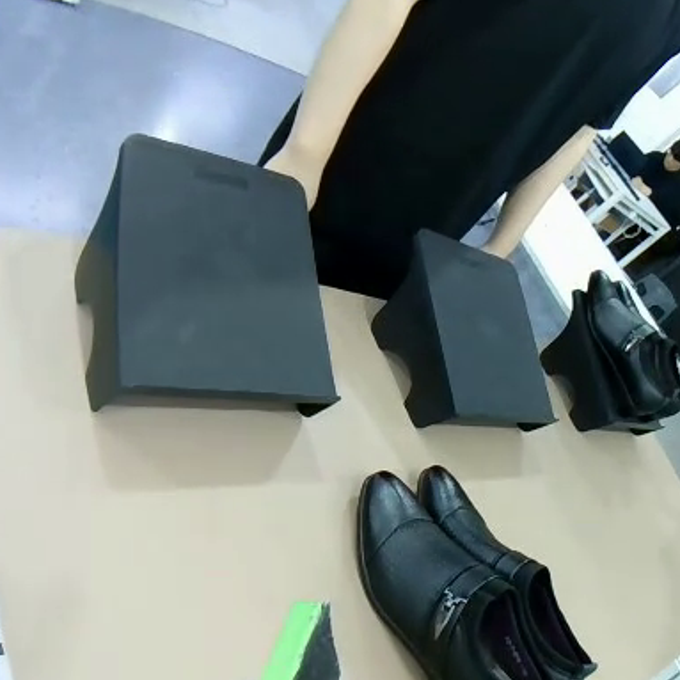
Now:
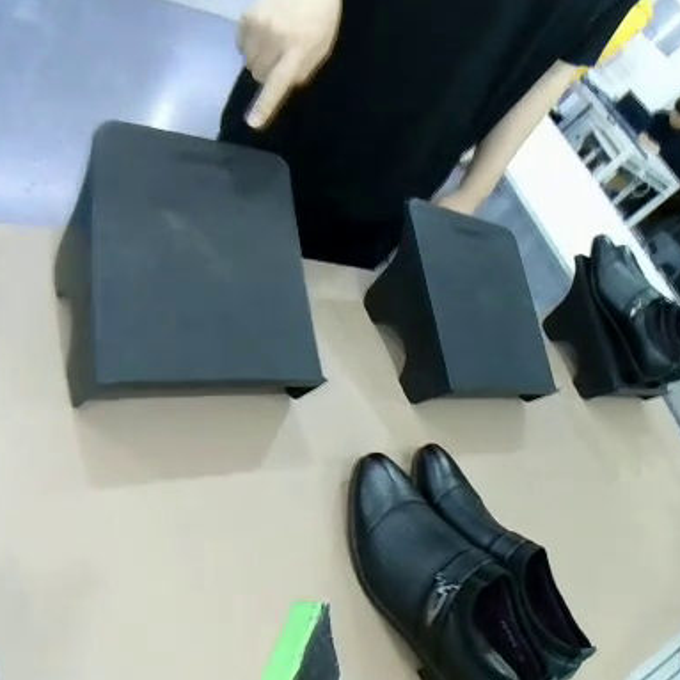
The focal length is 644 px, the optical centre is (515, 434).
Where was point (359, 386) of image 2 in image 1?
[368, 408]
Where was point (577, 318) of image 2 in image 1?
[574, 352]
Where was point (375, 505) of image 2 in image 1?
[383, 521]
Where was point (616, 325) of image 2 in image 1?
[612, 360]
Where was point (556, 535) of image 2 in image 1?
[557, 559]
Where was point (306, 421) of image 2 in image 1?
[317, 439]
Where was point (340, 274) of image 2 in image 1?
[348, 300]
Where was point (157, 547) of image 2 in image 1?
[171, 553]
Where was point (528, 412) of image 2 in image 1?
[526, 442]
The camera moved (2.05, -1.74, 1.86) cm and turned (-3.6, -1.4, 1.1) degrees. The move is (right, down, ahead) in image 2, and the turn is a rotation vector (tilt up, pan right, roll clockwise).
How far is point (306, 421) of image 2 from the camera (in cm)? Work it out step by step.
In image 1: (317, 439)
Lens distortion: too large to triangulate
Depth by eye ~ 59.8 cm
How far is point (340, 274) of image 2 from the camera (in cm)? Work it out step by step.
In image 1: (348, 300)
Lens distortion: too large to triangulate
Depth by eye ~ 76.1 cm
